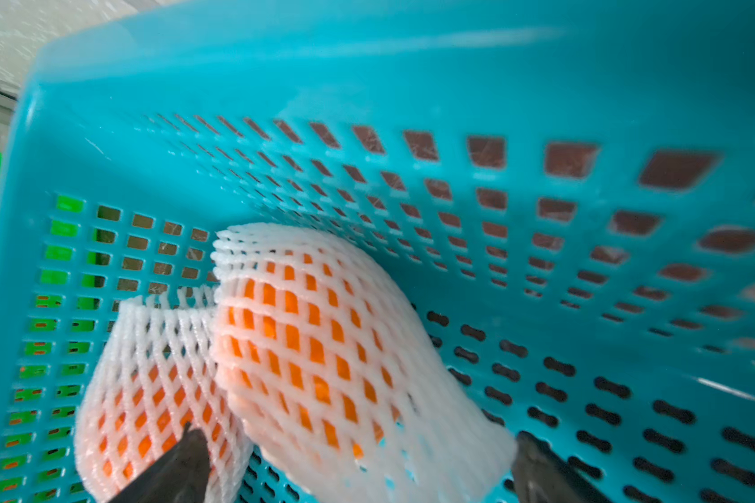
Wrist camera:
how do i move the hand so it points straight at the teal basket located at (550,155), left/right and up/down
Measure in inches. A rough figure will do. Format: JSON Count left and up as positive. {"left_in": -1, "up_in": 3}
